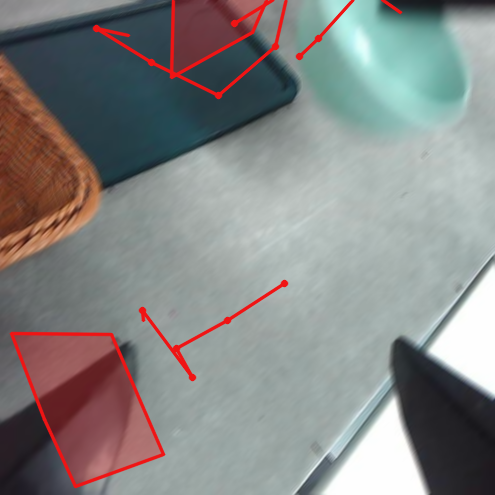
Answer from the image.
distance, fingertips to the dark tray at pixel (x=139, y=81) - 381 millimetres
